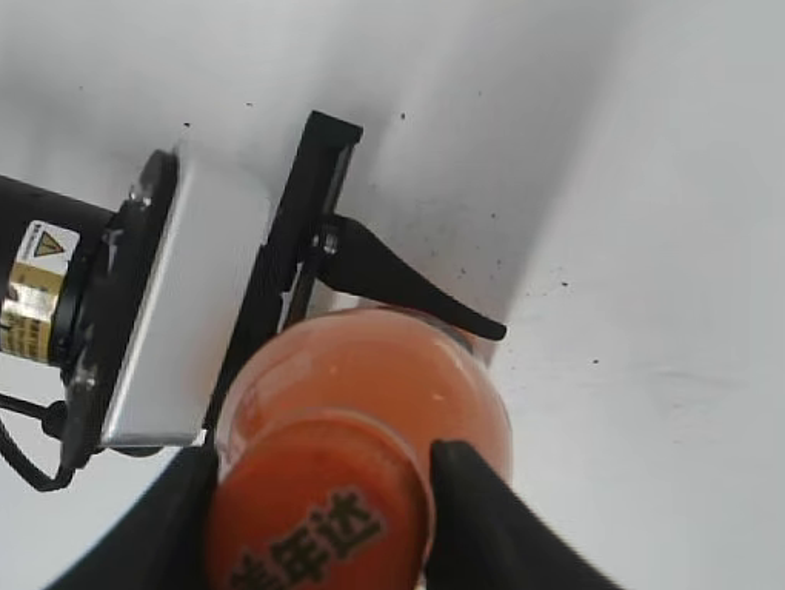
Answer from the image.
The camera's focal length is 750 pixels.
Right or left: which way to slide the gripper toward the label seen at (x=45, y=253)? Left, that's it.
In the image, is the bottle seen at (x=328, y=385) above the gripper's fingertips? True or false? True.
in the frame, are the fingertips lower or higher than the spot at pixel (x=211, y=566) The fingertips are higher in the frame.
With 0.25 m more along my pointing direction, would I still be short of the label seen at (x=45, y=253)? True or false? False
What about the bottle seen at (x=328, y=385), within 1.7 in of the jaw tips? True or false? True
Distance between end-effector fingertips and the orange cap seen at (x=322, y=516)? Estimated at 3.0 cm.
